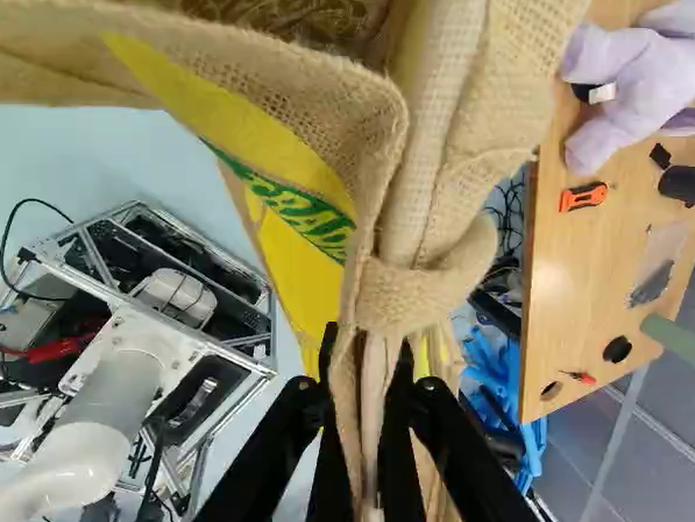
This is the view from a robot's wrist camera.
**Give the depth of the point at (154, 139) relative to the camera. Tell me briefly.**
Somewhere near 873 millimeters.

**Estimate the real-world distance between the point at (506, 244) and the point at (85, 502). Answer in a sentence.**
My estimate is 1577 millimeters.

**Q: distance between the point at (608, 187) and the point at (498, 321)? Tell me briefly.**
Roughly 643 millimeters.

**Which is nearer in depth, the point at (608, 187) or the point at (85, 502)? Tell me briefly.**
Should be the point at (85, 502).

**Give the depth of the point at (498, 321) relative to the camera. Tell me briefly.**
Looks like 1069 millimeters.

